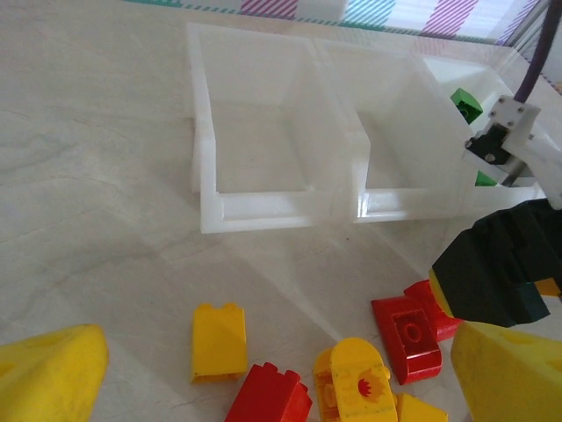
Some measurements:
* **the yellow lego at (219, 356) depth (from camera):** 20.1 cm
* **true width of the red lego at (410, 345):** 3.6 cm
* **the red lego at (410, 345) depth estimate:** 24.9 cm
